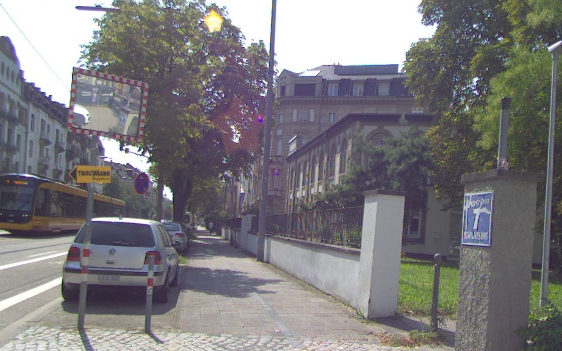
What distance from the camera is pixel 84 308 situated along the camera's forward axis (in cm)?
727

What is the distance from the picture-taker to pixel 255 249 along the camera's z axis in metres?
18.6

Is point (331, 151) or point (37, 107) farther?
point (37, 107)

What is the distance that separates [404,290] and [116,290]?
17.3 feet

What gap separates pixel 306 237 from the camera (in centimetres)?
1206

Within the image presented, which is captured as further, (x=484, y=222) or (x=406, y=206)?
(x=406, y=206)

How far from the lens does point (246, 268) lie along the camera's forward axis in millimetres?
14089

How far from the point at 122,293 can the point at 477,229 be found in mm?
6304

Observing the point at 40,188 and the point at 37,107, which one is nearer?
the point at 40,188

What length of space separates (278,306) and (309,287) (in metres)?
2.82

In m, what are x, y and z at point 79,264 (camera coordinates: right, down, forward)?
(-2.59, 1.11, 6.33)

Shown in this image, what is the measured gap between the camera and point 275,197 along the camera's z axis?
58.5 metres

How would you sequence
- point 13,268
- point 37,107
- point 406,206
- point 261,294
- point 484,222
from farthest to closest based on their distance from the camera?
point 37,107 → point 406,206 → point 13,268 → point 261,294 → point 484,222

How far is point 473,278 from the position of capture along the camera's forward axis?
4480 millimetres

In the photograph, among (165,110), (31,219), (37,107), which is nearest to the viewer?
(165,110)

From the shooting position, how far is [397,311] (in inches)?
287

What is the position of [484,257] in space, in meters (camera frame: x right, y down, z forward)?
(1.88, 0.73, 4.44)

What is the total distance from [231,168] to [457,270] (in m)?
26.2

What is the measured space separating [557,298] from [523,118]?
7993mm

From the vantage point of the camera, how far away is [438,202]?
2547cm

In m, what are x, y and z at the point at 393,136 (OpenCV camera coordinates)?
(5.24, -1.74, 22.92)

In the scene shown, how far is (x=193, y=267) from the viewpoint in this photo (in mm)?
13904

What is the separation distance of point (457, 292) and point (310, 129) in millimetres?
54009
